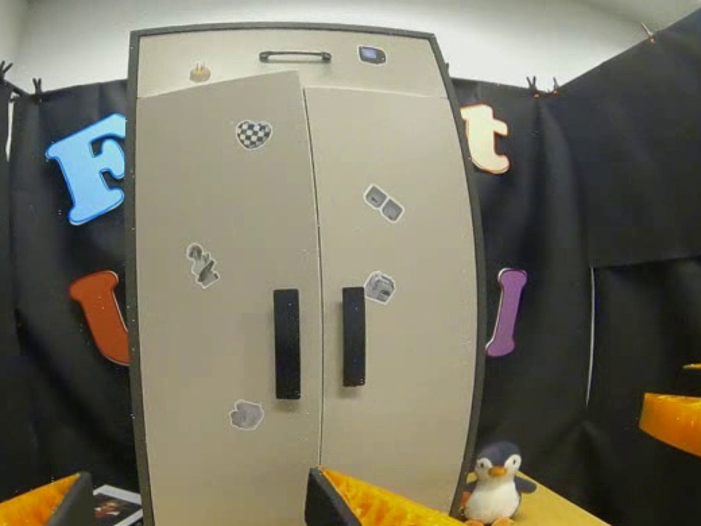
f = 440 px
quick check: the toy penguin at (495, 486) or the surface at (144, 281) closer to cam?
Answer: the surface at (144, 281)
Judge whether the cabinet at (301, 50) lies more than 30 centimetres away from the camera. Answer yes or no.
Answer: yes
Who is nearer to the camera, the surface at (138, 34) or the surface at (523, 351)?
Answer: the surface at (138, 34)
